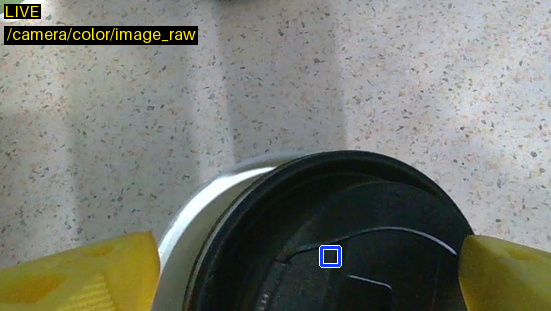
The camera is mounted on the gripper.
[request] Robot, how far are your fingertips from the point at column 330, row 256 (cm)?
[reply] 0.6 centimetres
